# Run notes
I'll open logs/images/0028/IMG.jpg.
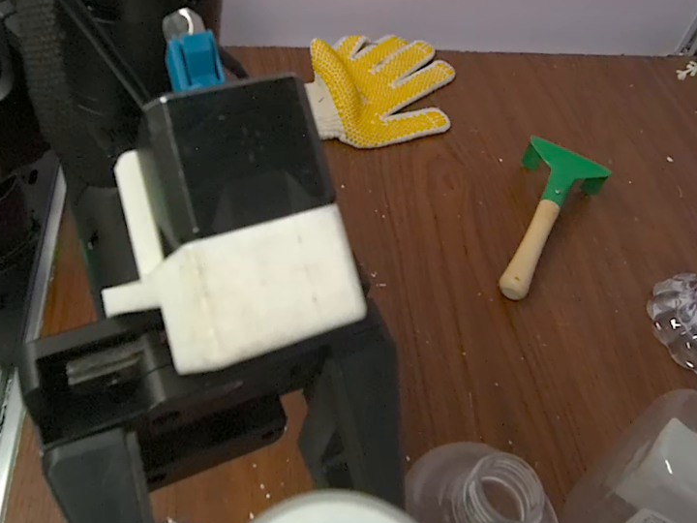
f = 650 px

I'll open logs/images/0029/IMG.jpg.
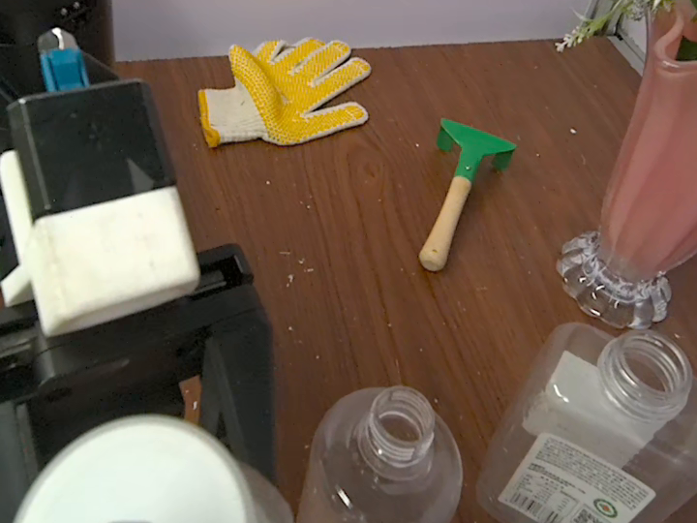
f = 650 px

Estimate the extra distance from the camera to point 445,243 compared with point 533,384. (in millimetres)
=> 193 mm.
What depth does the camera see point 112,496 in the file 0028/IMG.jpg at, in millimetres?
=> 161 mm.
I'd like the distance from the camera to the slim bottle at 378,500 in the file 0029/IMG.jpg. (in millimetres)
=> 293 mm.
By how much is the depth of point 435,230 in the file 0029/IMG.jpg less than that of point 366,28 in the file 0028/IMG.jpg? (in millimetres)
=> 150 mm.
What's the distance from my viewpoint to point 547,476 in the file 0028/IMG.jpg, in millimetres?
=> 458 mm.
